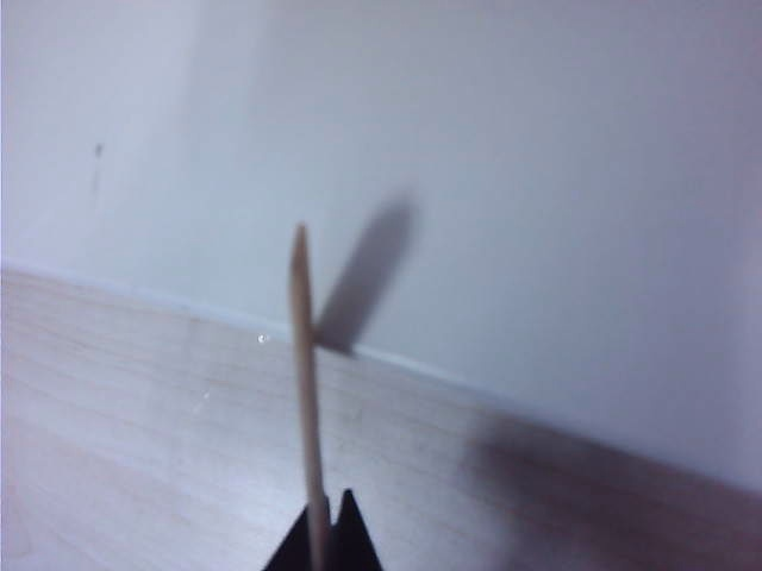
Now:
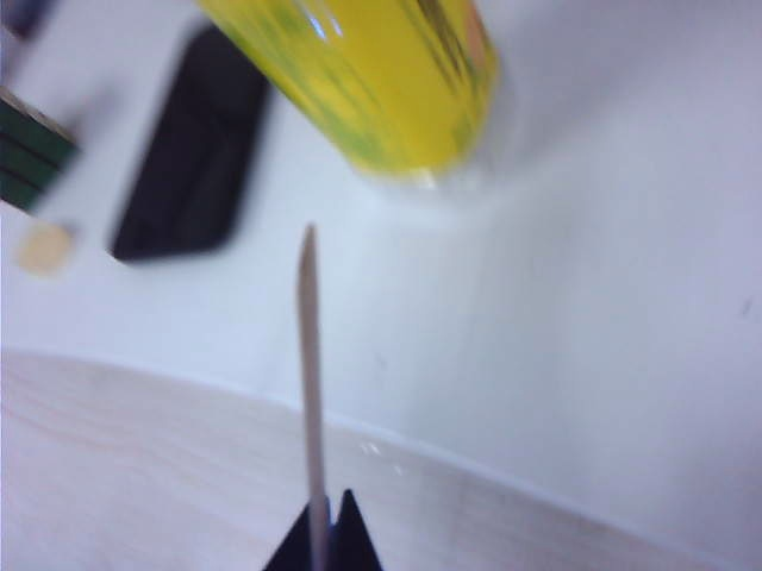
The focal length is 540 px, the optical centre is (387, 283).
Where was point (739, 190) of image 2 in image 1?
out of view
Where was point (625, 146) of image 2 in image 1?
out of view
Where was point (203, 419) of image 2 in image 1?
[19, 311]
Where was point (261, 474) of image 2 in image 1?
[86, 375]
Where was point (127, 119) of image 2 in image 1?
out of view
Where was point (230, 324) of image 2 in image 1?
out of view
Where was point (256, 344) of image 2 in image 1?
out of view
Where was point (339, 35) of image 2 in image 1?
out of view
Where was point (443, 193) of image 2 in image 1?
out of view
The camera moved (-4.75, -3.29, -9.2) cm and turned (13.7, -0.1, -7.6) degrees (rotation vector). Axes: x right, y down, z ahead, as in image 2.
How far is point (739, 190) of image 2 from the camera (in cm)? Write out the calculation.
Match in image 1: out of view, so can't triangulate
Depth: about 15.6 cm
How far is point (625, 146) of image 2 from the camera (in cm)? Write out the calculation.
Match in image 1: out of view, so can't triangulate
Depth: about 17.9 cm
